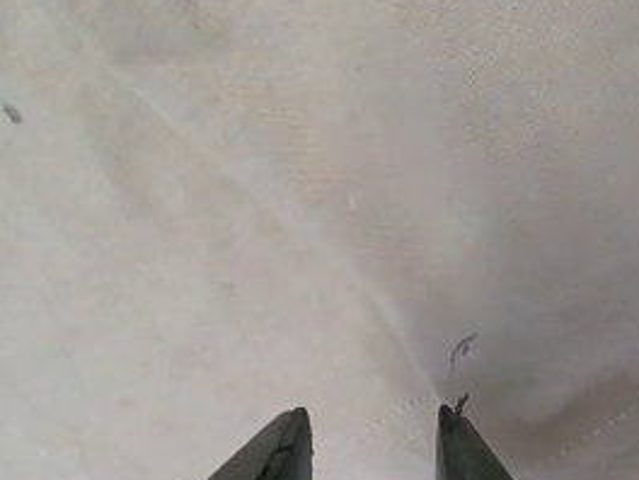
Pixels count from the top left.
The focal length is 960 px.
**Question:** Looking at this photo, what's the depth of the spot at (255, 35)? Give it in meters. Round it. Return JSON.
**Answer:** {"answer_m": 0.15}

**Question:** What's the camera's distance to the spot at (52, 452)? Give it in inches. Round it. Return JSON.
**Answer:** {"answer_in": 9}

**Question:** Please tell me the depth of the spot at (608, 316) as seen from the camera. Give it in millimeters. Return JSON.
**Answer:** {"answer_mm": 167}

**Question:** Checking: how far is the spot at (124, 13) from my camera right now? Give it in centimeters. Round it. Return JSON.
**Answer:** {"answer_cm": 15}

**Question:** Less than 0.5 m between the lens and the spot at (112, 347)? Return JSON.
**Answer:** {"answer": true}

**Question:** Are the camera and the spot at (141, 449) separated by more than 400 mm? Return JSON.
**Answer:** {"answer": false}

